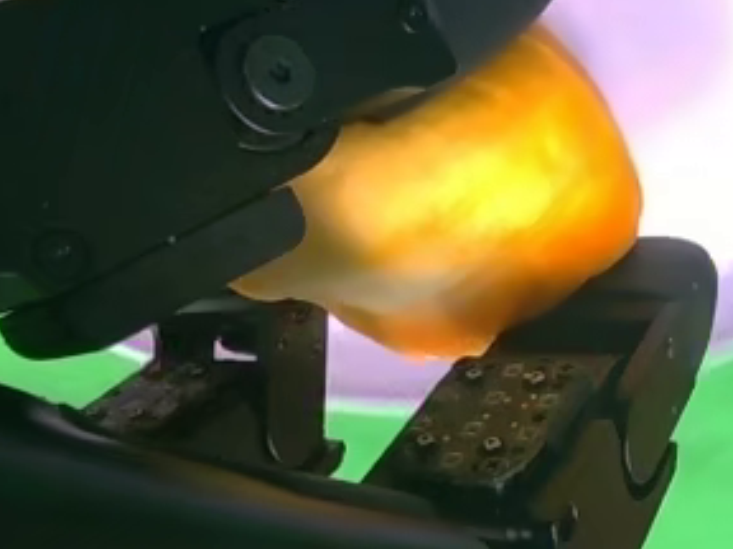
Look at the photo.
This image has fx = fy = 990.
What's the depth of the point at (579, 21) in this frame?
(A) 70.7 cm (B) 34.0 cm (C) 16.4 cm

(C)

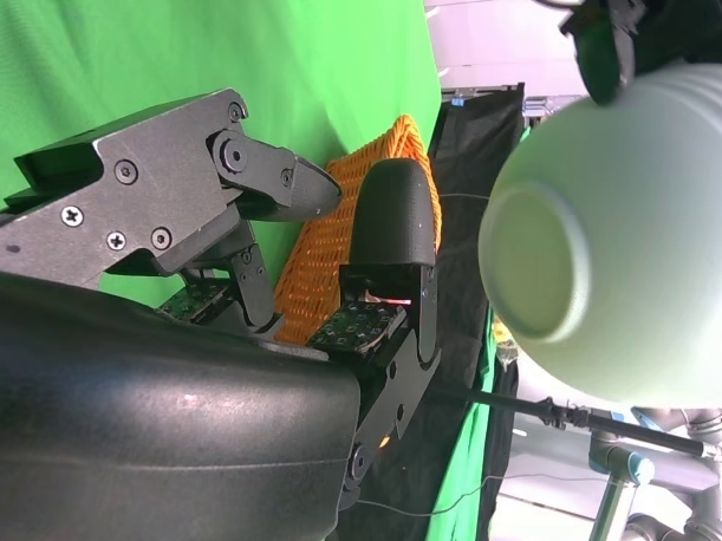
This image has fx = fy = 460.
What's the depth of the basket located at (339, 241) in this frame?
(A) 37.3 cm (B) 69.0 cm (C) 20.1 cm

(A)

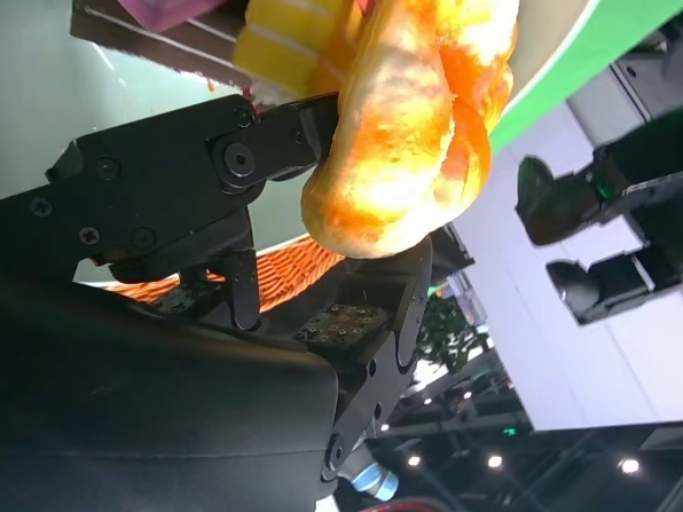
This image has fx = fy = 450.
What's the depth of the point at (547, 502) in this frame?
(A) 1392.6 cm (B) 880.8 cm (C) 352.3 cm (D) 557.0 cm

(C)

